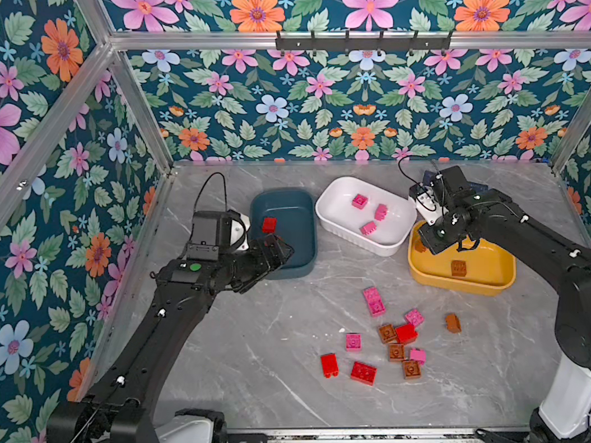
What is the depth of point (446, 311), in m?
0.93
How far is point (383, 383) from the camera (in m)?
0.83
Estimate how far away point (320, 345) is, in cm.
88.5
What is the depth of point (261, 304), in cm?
94.3
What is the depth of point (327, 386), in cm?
83.6
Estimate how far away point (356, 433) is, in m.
0.78
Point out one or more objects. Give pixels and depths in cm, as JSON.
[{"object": "red lego brick upright", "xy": [329, 362], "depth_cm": 85.4}, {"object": "pink lego brick cluster", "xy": [353, 341], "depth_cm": 86.7}, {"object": "pink double lego brick", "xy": [376, 304], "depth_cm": 92.5}, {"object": "orange lego brick", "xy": [395, 353], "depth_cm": 85.7}, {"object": "large red lego brick", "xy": [361, 373], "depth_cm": 83.9}, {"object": "orange brown lego brick", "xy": [387, 333], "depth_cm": 88.7}]
